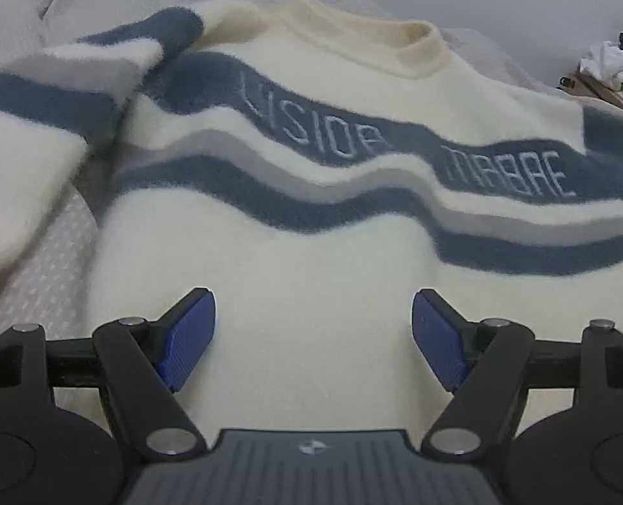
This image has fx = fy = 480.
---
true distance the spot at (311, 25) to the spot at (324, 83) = 12.7cm
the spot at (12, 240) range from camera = 18.6cm
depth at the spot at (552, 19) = 107.4cm
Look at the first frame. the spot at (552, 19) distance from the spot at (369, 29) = 88.5cm
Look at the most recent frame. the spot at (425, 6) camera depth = 112.5cm
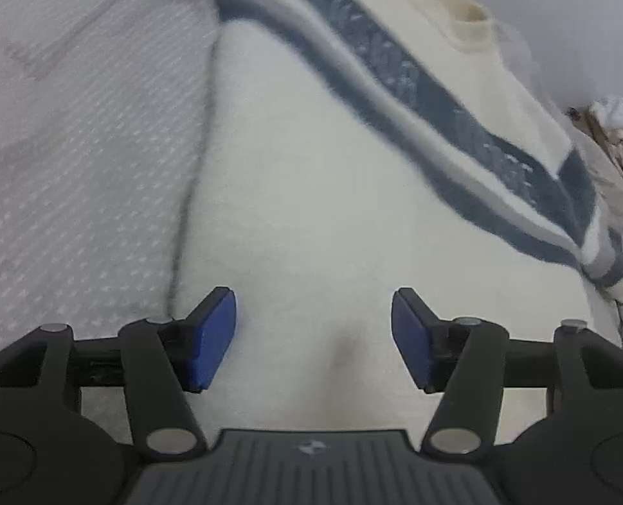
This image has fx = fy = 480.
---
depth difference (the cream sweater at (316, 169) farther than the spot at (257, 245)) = 4.1cm
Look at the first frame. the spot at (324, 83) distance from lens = 42.2cm
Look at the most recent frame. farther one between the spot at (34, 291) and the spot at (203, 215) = the spot at (203, 215)
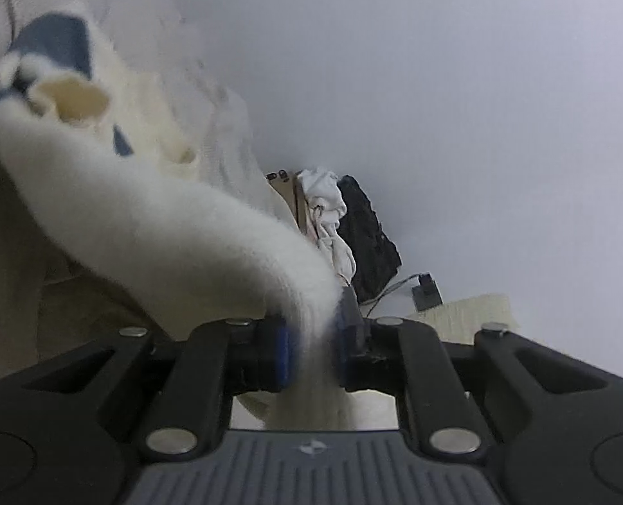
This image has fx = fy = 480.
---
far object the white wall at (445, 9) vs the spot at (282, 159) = the spot at (282, 159)
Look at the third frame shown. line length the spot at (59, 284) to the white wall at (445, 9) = 136.4cm
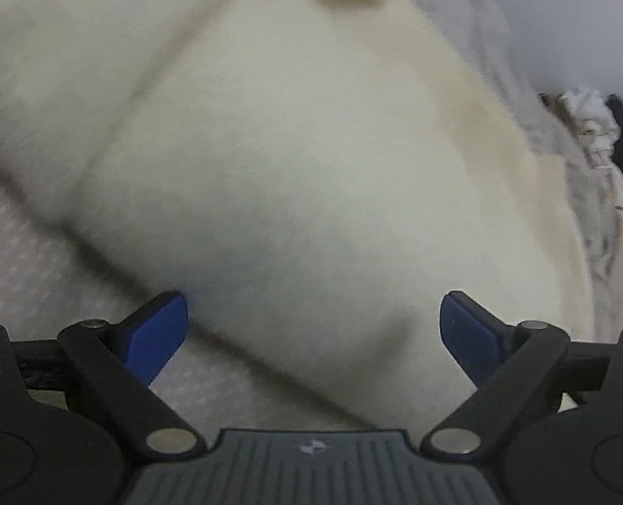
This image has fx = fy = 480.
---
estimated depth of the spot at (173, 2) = 13.0cm
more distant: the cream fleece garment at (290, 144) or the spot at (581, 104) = the spot at (581, 104)
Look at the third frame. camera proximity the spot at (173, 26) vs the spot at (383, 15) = the spot at (173, 26)
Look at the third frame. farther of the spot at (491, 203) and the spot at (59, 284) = the spot at (491, 203)
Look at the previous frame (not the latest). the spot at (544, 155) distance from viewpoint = 166.5cm
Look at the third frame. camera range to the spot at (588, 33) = 134.3cm
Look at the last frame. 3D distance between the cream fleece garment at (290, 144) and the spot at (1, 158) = 9.4cm
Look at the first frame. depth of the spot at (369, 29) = 51.2cm
